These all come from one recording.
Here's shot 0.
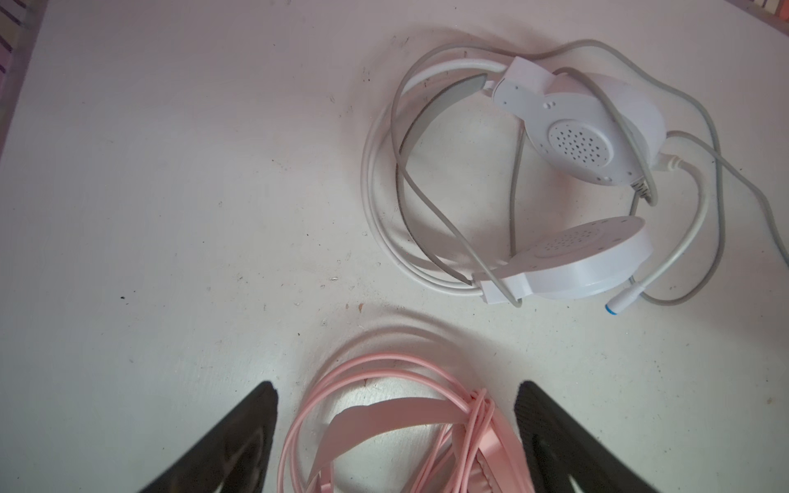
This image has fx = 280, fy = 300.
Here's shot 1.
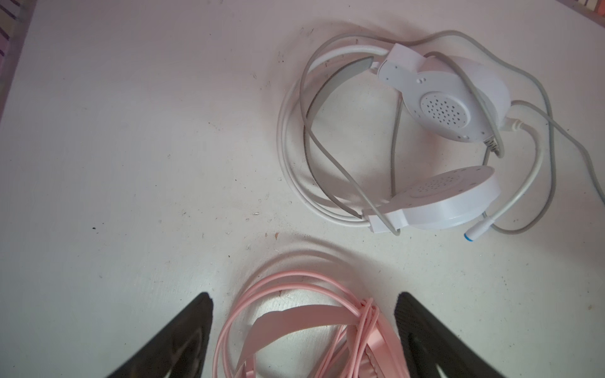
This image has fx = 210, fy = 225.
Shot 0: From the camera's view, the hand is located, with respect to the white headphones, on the left.
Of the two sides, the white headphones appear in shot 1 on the right.
